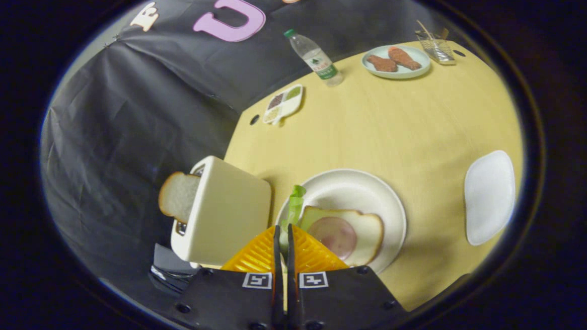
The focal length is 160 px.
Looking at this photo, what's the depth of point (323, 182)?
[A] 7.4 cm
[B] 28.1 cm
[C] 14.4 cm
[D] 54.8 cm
B
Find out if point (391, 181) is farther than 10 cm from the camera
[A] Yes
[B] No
A
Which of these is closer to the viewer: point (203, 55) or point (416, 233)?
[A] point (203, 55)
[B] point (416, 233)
B
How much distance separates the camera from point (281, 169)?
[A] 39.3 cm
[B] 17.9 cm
A
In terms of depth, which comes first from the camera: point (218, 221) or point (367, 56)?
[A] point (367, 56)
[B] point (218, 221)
B
